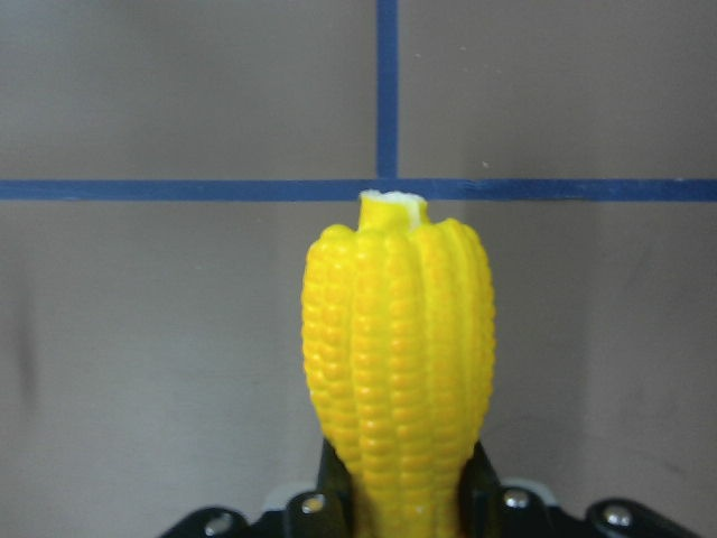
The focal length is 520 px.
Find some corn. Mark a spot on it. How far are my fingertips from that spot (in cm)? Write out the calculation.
Where the fingertips would meet: pixel (399, 458), depth ≈ 16.0 cm
Corn: pixel (397, 296), depth ≈ 12.7 cm
Ahead = object depth - fingertip depth = 12.7 - 16.0 = -3.3 cm
Right of the fingertips ≈ -0.3 cm
Down from the fingertips ≈ -5.2 cm
Distance = sqrt(ahead^2 + right^2 + down^2) = sqrt((-3.3)^2 + (-0.3)^2 + (-5.2)^2) = 6.2 cm
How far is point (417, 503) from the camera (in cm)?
13.2
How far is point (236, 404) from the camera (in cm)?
24.9
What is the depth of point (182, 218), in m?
0.25
